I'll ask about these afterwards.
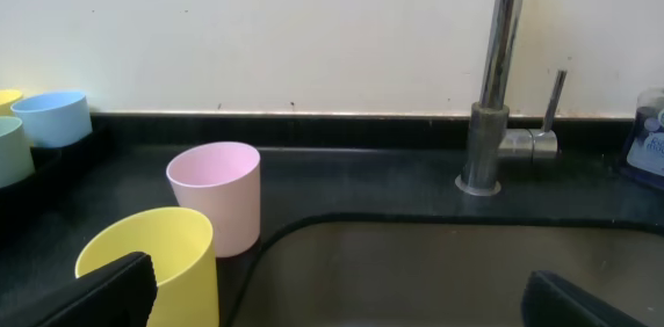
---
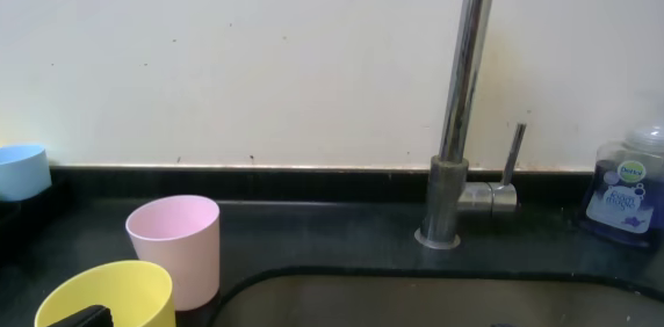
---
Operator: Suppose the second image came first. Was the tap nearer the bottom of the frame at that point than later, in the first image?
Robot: Yes
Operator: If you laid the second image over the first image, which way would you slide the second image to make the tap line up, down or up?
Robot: Up
